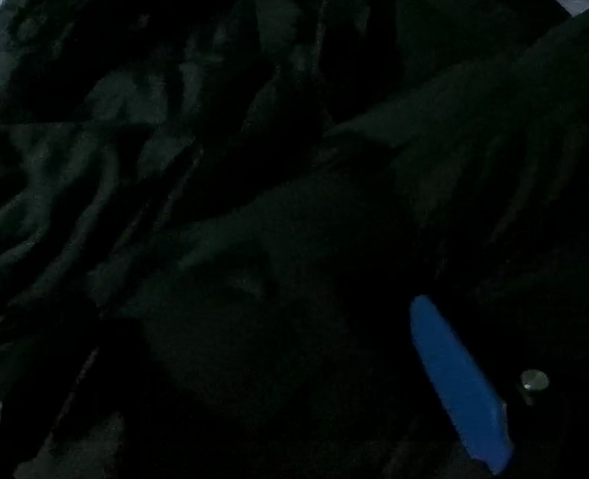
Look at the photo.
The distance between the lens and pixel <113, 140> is 0.162m.
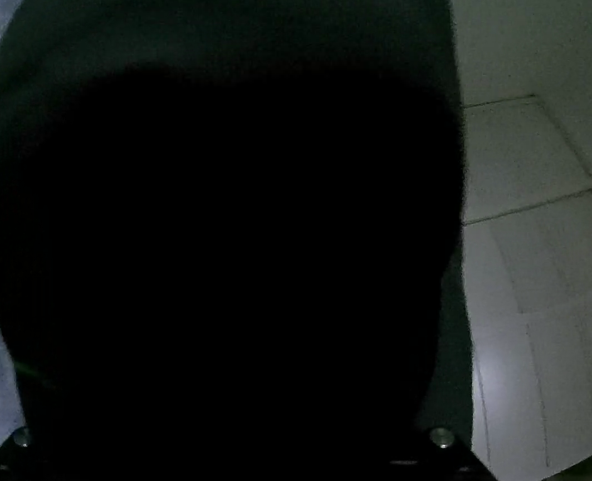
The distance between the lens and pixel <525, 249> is 1.505m.
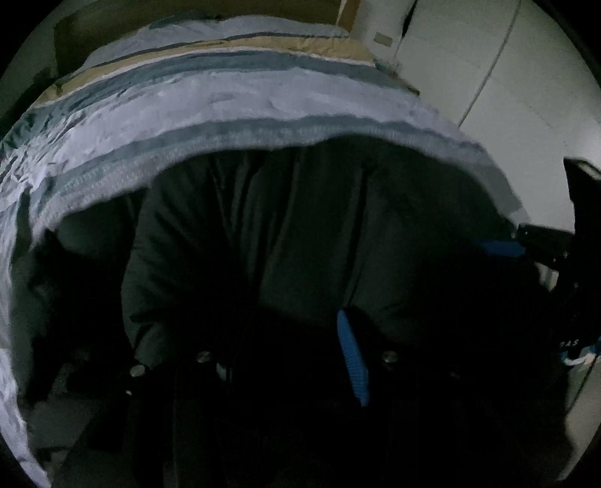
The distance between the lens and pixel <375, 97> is 0.488m.
